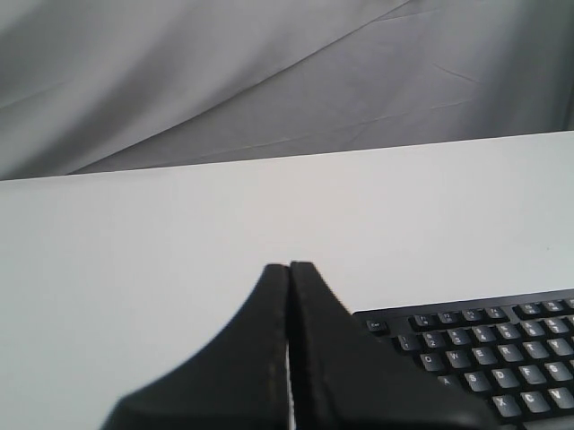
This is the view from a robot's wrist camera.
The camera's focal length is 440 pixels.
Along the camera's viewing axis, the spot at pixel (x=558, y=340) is 32.4 cm out.
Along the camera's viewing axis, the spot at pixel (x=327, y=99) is 101.9 cm out.
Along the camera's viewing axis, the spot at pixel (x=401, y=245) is 45.6 cm out.
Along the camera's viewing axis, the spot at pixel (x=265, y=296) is 9.3 cm out.
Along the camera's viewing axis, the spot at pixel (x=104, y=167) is 100.3 cm out.
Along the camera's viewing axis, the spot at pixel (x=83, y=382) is 33.3 cm out.
